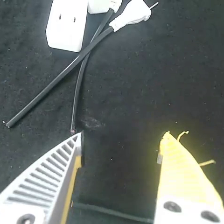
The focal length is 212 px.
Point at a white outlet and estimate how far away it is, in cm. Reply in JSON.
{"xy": [67, 24], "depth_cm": 17.0}
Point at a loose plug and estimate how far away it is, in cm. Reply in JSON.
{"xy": [132, 11], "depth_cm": 20.2}
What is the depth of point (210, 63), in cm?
21.2
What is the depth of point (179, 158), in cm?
9.5
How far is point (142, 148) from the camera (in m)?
0.181
